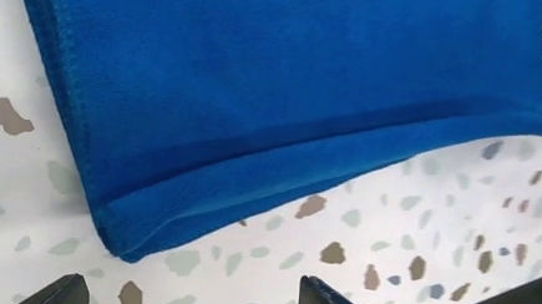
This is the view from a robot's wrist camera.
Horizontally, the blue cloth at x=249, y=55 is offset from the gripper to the right.
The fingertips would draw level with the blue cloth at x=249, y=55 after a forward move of 0.13 m.
